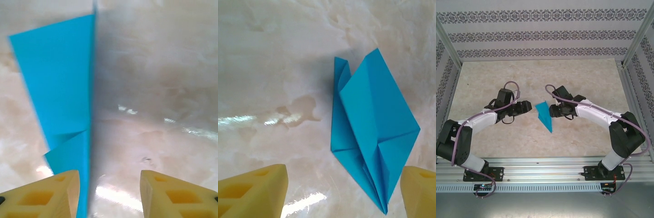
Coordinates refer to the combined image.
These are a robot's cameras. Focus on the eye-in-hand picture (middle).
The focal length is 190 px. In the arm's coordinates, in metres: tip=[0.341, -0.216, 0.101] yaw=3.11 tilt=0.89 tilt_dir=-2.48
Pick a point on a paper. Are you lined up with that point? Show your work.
Paper: pixel (372, 128)
Going straight down, the gripper lands at: (274, 151)
Offset right in the image ≈ 0.085 m
Offset up in the image ≈ 0.019 m
Image right, in the arm's axes = (cos(yaw), sin(yaw)) = (cos(3.11), sin(3.11)) = (-1.000, 0.032)
Image up, in the arm's axes = (-sin(yaw), cos(yaw)) = (-0.032, -1.000)
Move = offset right × image right + offset up × image up = 0.085 × (-1.000, 0.032) + 0.019 × (-0.032, -1.000) = (-0.086, -0.016) m
Goal = tip + move = (0.341, -0.216) + (-0.086, -0.016) = (0.255, -0.232) m
Distance to move = √((-0.086)² + (-0.016)²) = 0.087 m
Lined up (within 0.02 m)? 0.087 ≥ 0.02, so no
